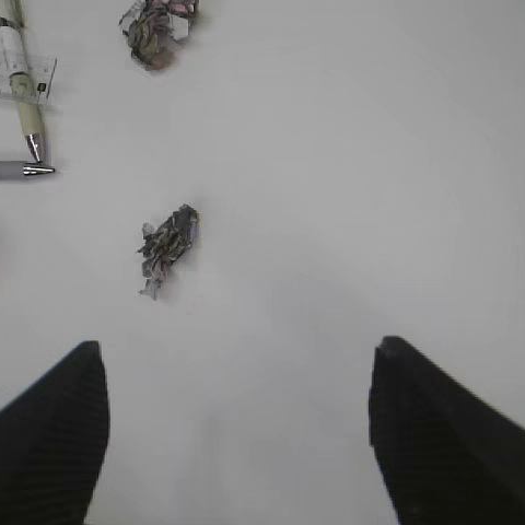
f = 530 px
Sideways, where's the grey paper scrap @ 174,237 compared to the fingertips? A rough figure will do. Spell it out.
left thirty-one millimetres

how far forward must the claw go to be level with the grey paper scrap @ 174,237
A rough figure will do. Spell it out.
one hundred seventy-three millimetres

